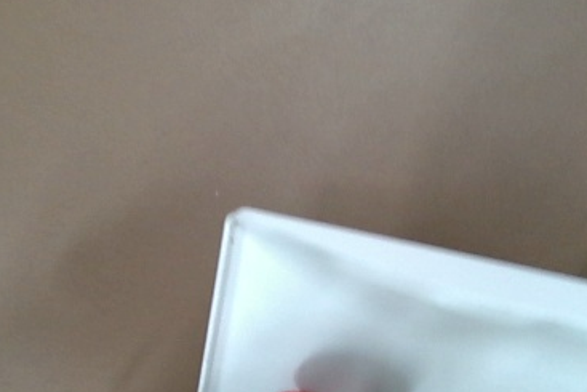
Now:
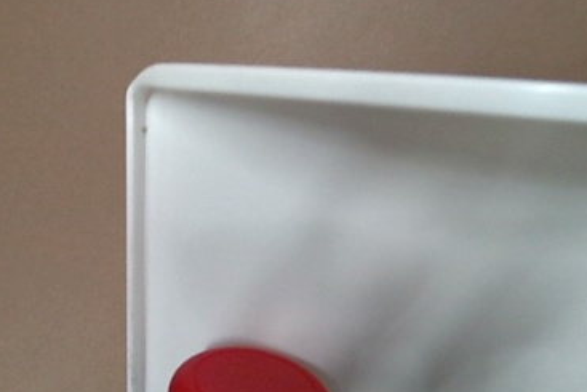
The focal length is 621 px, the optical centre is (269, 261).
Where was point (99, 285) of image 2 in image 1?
[153, 306]
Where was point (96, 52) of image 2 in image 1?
[176, 125]
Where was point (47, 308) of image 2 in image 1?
[107, 318]
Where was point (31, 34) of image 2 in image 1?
[125, 104]
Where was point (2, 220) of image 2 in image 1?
[81, 244]
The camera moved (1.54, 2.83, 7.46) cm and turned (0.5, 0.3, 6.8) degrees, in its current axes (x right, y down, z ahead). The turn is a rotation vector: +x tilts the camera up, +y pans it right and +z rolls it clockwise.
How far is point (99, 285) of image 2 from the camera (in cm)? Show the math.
Match in image 1: (153, 306)
Lens distortion: small
With the camera's turn undone = (153, 306) rotated by (-0.5, -0.3, -6.8) degrees = (156, 325)
Parallax in x = 156 − 99 = 57 px
Pixels from centre = 156 − 269 = -113 px
Depth = (focal length × move right − pixels from centre × move ahead) / parallax = (621 × 1.54 − (-113) × 7.46) / 57 = (956.34 − (-842.98)) / 57 = 1799.32 / 57 = 31.6 cm
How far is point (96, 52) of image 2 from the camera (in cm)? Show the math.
Match in image 1: (176, 125)
Lens distortion: small
With the camera's turn undone = (176, 125) rotated by (-0.5, -0.3, -6.8) degrees = (158, 143)
Parallax in y = 143 − 52 = 91 px
Pixels from centre = 143 − 261 = -118 px
Depth = (focal length × move down − pixels from centre × move ahead) / parallax = (621 × 2.83 − (-118) × 7.46) / 91 = (1757.43 − (-880.28)) / 91 = 2637.71 / 91 = 29.0 cm
